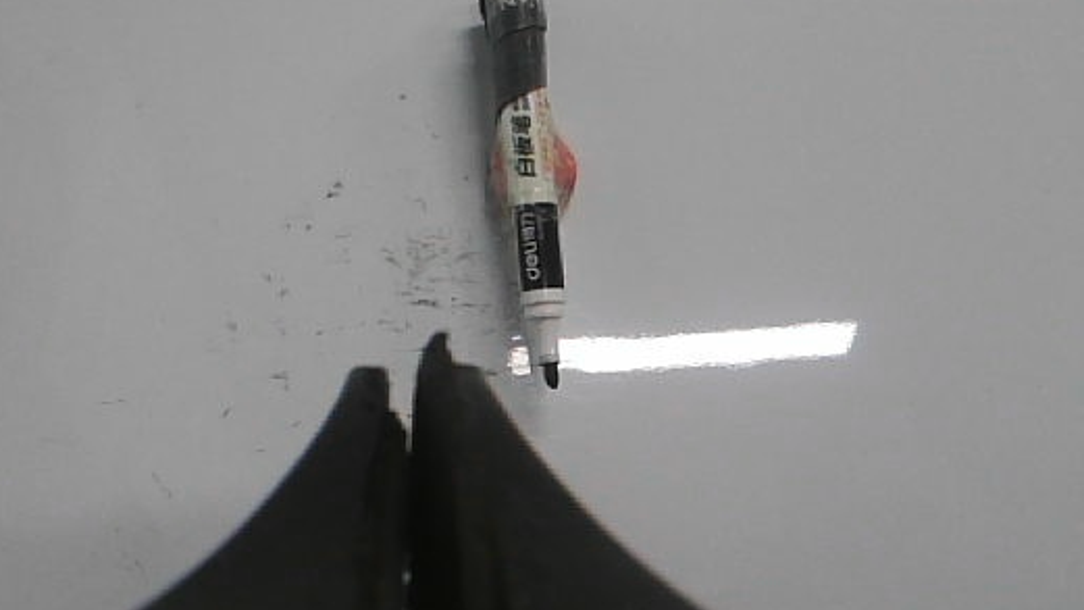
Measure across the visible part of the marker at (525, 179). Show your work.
Physical size ≈ 2.8 cm
Endpoints: (494, 182), (574, 176)
Size in pixels = √((574 - 494)² + (182 - 176)²) = 80 px
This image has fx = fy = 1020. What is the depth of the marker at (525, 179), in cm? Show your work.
Distance = focal length · physical size / size in pixels = 1020 · 2.8 / 80 = 35.7 cm
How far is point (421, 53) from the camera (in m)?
0.364
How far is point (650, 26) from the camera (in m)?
0.364
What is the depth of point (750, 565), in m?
0.325
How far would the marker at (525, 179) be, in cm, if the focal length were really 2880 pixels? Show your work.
Distance = focal length · physical size / size in pixels = 2880 · 2.8 / 80 = 100.8 cm
